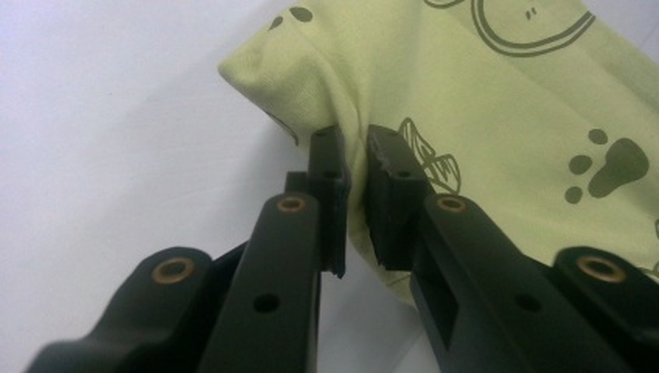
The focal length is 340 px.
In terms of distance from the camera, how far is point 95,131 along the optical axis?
155mm

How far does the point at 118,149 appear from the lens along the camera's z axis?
0.509ft

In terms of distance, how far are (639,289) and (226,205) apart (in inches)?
5.63

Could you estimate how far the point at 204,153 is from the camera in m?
0.161

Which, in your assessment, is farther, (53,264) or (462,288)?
(53,264)

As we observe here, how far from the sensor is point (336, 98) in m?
0.110

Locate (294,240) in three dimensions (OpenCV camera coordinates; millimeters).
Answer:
(-7, 11, 67)

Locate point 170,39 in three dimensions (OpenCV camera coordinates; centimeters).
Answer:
(-7.9, -7.4, 16.8)

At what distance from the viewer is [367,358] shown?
15.5 cm

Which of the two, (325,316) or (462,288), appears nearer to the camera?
(462,288)

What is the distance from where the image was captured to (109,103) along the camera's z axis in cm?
15.8

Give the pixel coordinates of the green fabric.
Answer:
(481,100)

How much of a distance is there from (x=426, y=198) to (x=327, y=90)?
0.051m

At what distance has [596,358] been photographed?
0.043 meters

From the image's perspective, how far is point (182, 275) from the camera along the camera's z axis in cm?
6.1

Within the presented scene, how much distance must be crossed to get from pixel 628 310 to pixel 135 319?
7.8 cm

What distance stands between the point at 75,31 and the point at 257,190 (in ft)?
0.385

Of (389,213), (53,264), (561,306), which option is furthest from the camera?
(53,264)
